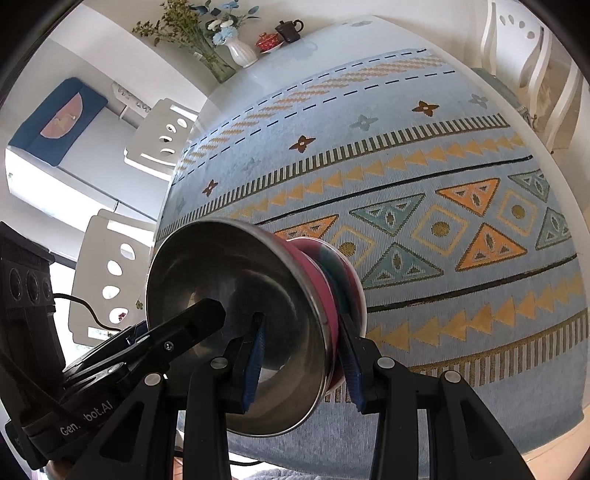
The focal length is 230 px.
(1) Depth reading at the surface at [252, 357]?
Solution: 3.2 in
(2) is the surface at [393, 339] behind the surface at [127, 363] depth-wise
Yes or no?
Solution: Yes
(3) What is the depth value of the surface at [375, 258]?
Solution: 7.9 in
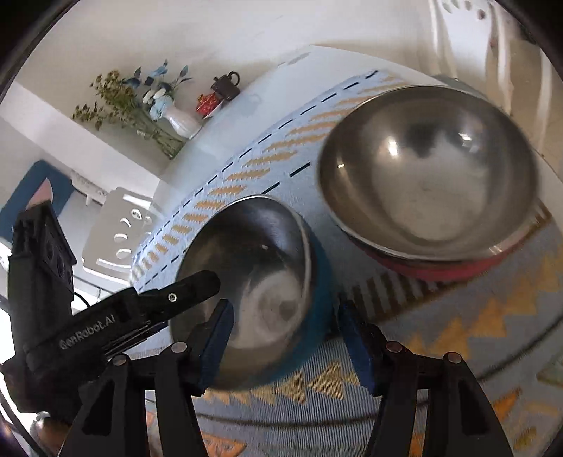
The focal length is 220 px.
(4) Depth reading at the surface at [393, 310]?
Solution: 4.3 in
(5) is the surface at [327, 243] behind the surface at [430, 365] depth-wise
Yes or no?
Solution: Yes
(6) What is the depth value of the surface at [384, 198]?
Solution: 4.1 in
